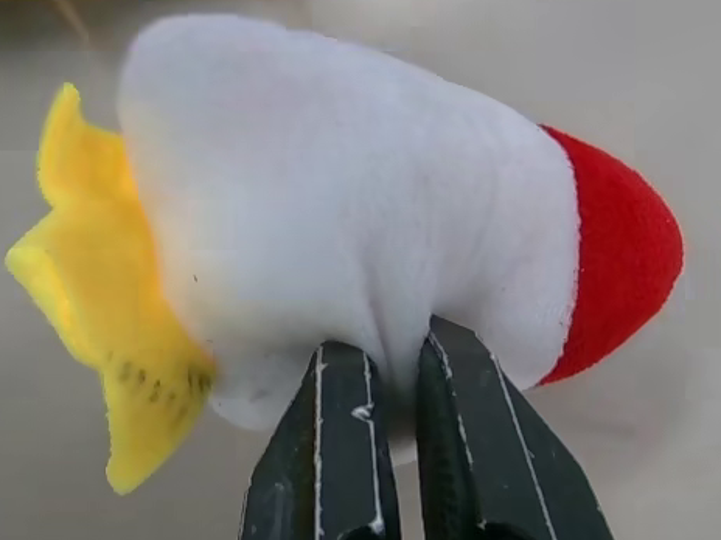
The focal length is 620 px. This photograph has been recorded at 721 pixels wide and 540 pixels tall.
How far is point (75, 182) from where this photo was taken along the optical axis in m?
0.081

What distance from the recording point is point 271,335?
86mm

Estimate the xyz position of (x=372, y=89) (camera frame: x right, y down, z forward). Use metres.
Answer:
(0.002, -0.027, 0.090)

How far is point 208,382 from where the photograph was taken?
9.1 cm

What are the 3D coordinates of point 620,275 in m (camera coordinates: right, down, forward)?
(0.051, 0.001, 0.122)

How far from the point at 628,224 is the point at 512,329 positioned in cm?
3.9

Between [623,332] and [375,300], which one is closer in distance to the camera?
[375,300]

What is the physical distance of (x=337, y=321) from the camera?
0.083 metres

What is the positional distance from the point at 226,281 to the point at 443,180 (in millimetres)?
34

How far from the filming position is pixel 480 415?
0.069m

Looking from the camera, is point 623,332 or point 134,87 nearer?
point 134,87

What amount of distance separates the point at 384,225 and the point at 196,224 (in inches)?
1.04

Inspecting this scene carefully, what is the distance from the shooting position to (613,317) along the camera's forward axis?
0.123 m

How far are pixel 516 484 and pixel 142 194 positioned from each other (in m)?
0.064

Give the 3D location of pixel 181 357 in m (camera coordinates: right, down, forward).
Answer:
(-0.025, 0.012, 0.086)

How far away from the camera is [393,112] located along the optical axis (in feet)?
0.294

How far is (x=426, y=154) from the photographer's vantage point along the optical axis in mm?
89

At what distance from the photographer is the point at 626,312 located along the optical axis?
0.125 m

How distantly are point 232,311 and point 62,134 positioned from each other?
0.034 metres

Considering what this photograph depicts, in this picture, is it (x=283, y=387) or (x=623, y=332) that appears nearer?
(x=283, y=387)
